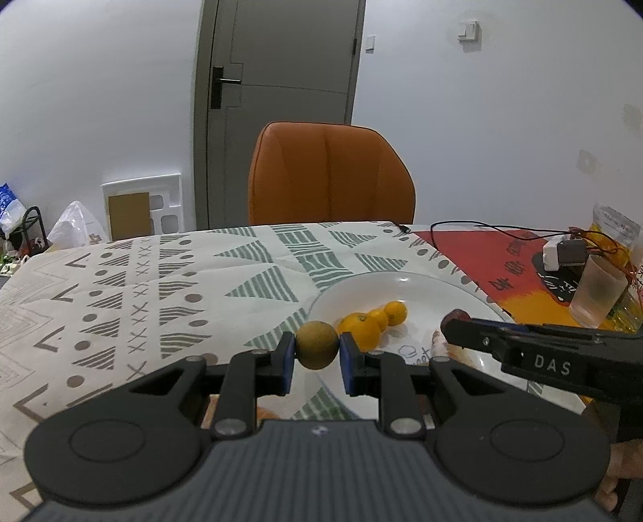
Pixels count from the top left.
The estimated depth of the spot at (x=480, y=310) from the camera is 283 millimetres.
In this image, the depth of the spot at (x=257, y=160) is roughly 616 millimetres.
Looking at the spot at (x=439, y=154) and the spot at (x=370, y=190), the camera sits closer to the spot at (x=370, y=190).
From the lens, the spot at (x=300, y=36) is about 1248 millimetres away.
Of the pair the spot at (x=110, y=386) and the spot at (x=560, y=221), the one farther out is the spot at (x=560, y=221).
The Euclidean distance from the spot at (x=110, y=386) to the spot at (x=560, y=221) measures 980 millimetres.
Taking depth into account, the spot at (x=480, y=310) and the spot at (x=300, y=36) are 1634 millimetres apart.
